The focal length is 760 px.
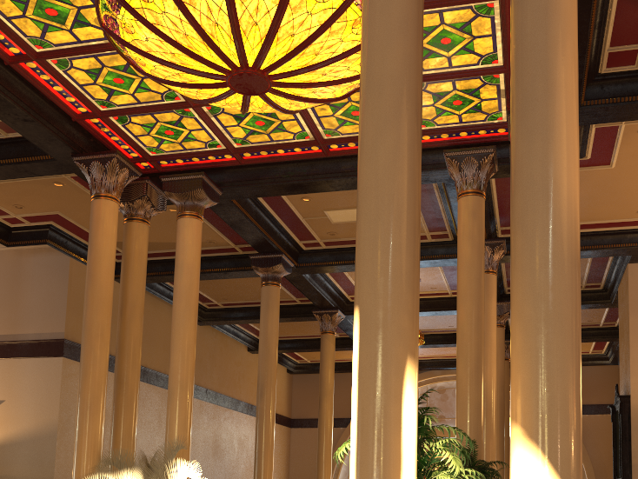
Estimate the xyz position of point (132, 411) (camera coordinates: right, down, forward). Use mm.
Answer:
(-2560, 2352, 10363)

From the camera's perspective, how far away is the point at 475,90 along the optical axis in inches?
367

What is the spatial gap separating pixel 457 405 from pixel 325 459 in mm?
8326

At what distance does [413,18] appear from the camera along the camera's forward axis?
176 inches

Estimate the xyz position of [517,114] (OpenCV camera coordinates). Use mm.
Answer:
(1023, -636, 4108)

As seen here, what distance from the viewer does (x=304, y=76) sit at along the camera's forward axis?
8198mm

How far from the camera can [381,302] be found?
154 inches

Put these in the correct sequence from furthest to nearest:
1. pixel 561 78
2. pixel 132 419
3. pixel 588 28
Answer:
1. pixel 132 419
2. pixel 588 28
3. pixel 561 78

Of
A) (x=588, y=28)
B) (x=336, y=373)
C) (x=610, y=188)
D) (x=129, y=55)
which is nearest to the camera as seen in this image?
(x=588, y=28)

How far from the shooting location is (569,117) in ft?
13.2

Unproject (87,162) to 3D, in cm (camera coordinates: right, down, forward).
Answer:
(-304, -95, 1056)

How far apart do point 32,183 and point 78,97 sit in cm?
314

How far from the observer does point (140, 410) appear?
648 inches

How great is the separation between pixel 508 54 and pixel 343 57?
1825 millimetres

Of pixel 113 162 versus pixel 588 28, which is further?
pixel 113 162

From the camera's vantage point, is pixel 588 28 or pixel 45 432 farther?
pixel 45 432

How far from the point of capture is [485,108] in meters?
9.66

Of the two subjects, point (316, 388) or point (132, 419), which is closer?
point (132, 419)

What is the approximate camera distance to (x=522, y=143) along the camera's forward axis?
402cm

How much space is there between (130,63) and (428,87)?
332 cm

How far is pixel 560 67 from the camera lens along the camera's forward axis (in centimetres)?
408

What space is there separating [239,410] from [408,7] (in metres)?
18.6

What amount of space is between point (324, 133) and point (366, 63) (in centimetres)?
602
